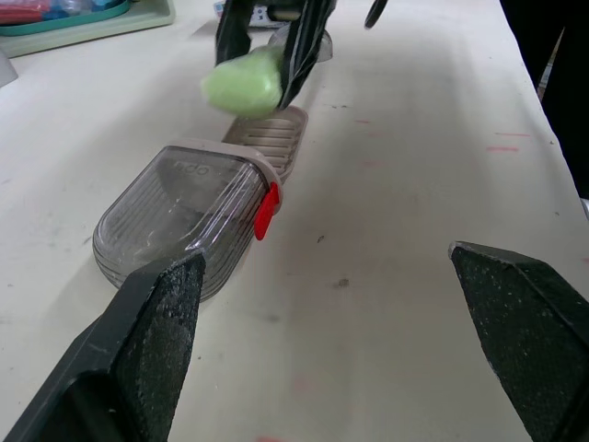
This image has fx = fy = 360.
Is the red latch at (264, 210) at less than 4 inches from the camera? no
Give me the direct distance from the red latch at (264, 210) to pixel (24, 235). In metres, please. I'd say 0.160 metres.
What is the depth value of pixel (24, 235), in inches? I'd say 8.9 inches.
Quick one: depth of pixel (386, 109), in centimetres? Close to 28.6 centimetres.
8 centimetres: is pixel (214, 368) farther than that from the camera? yes
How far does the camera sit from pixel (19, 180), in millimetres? Around 272 millimetres.
